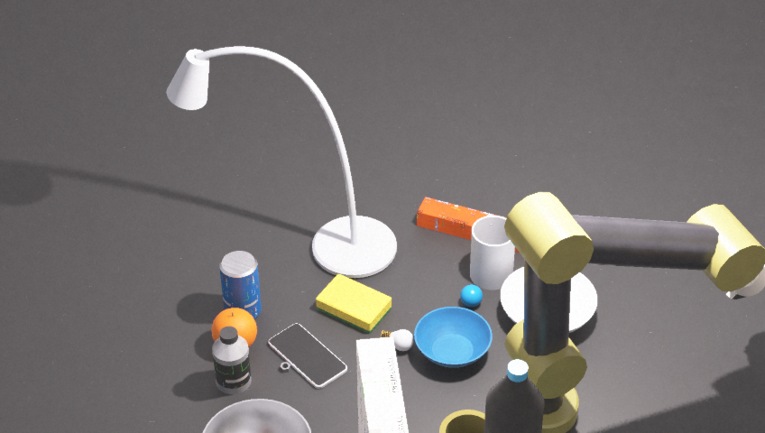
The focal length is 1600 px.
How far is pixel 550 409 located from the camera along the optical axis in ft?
8.617

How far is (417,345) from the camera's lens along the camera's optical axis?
2738mm

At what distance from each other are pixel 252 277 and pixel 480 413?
468 mm

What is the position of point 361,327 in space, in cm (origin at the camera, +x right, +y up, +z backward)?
(-3.7, -19.5, -281.3)

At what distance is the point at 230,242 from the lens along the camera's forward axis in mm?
2984

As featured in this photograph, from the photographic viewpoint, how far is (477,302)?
2.839m

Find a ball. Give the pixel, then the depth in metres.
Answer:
[471,296], 2.832 metres

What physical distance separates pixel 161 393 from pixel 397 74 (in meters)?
0.962

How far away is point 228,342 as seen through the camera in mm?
2646

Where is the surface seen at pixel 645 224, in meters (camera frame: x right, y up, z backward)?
(0.402, -0.012, -2.438)

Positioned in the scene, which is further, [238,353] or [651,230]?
[238,353]

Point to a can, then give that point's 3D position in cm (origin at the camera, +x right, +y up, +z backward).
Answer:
(240,282), at (-24.6, -11.5, -276.0)

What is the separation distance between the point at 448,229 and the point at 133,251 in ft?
1.935

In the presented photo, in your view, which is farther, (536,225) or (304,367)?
(304,367)

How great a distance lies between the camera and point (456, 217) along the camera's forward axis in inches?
117.09

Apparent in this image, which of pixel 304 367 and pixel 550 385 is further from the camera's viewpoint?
pixel 304 367

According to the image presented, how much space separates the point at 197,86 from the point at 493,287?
645mm

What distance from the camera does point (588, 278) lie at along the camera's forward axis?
291.0 centimetres

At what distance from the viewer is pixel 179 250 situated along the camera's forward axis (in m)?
2.969
